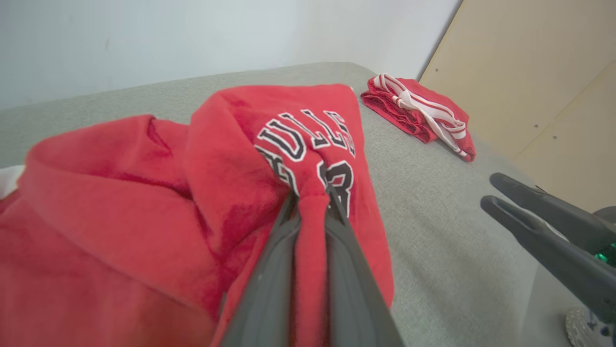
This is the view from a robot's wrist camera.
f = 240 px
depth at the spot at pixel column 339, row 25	24in
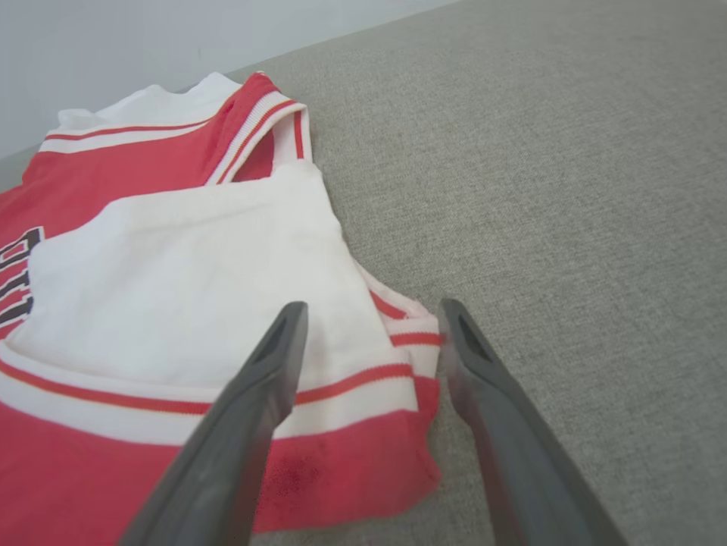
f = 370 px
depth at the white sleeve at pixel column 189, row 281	6in
